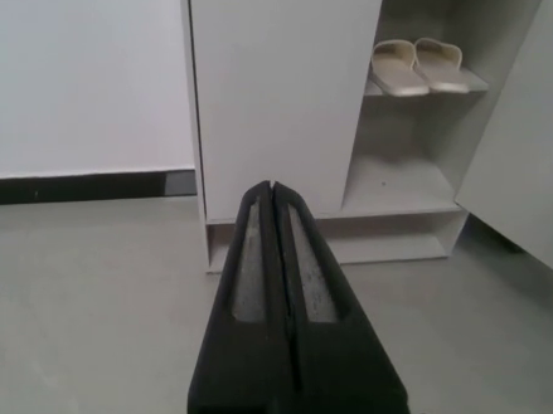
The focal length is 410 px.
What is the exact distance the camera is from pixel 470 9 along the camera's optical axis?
2.825 ft

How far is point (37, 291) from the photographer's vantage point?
0.857 m

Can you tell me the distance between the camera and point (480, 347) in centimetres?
85.8

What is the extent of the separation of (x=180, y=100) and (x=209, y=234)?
12.84 inches

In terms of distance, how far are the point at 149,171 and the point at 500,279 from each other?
891 mm

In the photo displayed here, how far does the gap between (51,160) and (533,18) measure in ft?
3.420

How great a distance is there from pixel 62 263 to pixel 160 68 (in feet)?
1.659

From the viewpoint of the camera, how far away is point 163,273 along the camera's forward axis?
0.923m

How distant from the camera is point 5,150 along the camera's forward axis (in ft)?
3.160

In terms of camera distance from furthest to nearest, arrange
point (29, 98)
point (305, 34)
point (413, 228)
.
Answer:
point (413, 228)
point (29, 98)
point (305, 34)

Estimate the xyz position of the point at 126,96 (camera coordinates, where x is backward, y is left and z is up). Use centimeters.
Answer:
(-93.7, 35.0, 25.8)

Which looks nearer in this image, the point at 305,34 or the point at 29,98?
the point at 305,34

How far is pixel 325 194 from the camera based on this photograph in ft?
2.734

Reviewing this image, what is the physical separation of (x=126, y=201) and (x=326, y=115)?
63.4 centimetres

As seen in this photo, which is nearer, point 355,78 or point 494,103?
point 355,78

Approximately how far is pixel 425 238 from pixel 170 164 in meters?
0.667

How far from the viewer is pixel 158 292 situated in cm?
88.4

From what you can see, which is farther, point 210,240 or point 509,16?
point 210,240

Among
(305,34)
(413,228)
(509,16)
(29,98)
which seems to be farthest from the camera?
(413,228)

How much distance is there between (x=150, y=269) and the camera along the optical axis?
0.926m

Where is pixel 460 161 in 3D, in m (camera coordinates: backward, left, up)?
(-0.928, -0.393, 0.097)

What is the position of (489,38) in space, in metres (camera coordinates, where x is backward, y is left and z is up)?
(-0.812, -0.395, 0.315)

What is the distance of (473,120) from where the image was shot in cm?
87.6
